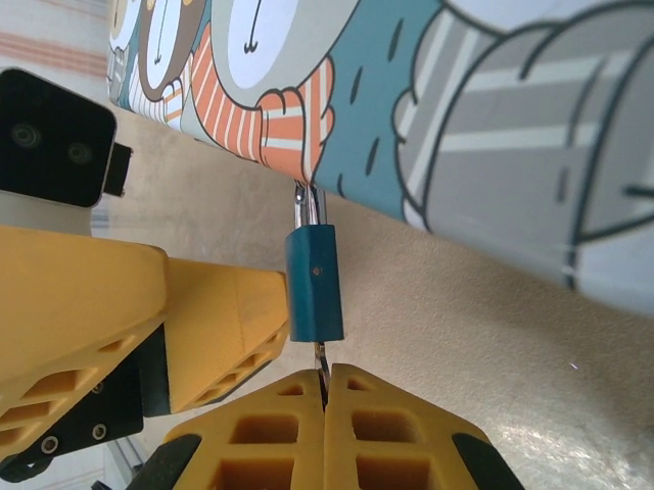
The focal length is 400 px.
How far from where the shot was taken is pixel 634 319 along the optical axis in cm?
8.6

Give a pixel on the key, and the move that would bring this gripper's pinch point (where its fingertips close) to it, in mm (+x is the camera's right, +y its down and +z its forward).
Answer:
[321,359], offset (-1, -8, -5)

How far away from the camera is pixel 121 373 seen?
146 millimetres

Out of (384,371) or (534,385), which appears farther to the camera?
(384,371)

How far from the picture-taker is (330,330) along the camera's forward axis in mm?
81

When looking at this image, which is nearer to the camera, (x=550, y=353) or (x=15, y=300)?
(x=15, y=300)

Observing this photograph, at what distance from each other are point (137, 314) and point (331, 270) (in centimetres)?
4.0

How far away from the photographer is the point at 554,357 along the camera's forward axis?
99 mm

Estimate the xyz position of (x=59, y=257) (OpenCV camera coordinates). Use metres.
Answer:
(-0.051, 0.003, 0.077)

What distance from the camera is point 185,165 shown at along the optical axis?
0.993ft

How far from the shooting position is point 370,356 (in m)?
0.150

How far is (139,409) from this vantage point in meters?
0.149

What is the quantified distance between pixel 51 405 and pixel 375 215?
109 millimetres

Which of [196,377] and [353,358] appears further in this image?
[353,358]

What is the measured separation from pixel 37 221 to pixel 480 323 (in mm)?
155

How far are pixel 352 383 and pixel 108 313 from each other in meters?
0.050

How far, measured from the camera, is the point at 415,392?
133mm

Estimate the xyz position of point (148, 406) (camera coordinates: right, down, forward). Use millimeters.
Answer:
(-65, 61, 148)

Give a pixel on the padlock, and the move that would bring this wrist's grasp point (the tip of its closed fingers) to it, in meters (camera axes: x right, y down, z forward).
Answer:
(313, 281), offset (-0.003, -0.026, -0.012)
